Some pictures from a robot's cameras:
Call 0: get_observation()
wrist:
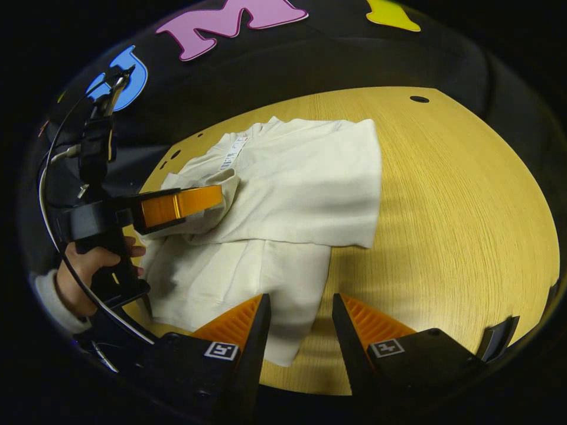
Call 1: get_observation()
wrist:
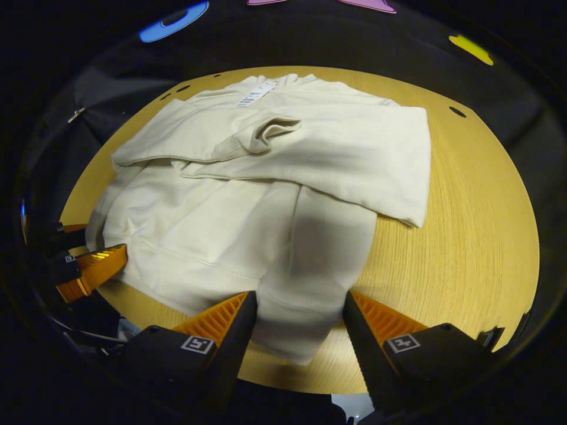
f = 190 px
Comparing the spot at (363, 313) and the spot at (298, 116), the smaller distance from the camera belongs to the spot at (363, 313).
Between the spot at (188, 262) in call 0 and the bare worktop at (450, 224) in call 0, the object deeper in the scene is the spot at (188, 262) in call 0.
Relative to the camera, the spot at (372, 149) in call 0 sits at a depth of 23.3 centimetres.
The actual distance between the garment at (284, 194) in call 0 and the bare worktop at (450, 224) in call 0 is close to 21.3 centimetres.
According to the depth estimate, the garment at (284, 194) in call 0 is 24.7 centimetres from the camera.
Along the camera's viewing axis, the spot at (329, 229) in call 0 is 19.7 centimetres out.
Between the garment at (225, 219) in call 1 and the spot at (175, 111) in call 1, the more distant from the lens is the spot at (175, 111) in call 1.
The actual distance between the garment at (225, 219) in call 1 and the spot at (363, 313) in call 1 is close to 13.6 centimetres.
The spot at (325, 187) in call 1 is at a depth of 15.7 centimetres.
